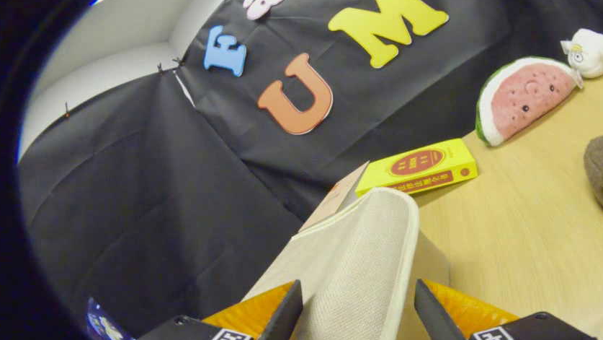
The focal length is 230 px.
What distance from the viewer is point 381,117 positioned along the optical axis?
779 millimetres

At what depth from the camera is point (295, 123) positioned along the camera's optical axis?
0.97m

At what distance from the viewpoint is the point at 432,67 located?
2.014ft

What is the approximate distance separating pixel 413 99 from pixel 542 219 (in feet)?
2.14

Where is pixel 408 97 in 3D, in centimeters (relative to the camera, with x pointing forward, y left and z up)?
(70.0, -34.9, 29.4)

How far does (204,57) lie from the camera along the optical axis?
3.524 feet

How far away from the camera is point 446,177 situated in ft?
1.28

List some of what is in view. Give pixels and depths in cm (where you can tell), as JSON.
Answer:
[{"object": "yellow book", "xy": [417, 166], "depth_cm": 45.3}, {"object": "watermelon-slice plush", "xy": [522, 98], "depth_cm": 28.6}, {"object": "storage box lid", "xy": [358, 290]}, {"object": "small white plush toy", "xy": [591, 53]}]

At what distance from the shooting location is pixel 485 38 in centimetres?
45.6

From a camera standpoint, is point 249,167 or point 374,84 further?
point 249,167

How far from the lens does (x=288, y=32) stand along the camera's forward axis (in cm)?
81.2

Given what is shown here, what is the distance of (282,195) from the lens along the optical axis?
113.4cm

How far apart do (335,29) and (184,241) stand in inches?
43.48

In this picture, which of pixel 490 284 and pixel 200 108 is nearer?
pixel 490 284

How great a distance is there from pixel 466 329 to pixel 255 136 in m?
1.10

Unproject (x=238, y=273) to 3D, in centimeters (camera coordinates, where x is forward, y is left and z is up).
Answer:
(85.7, 29.1, -47.9)

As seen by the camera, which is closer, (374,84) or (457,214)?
(457,214)

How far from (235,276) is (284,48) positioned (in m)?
1.09
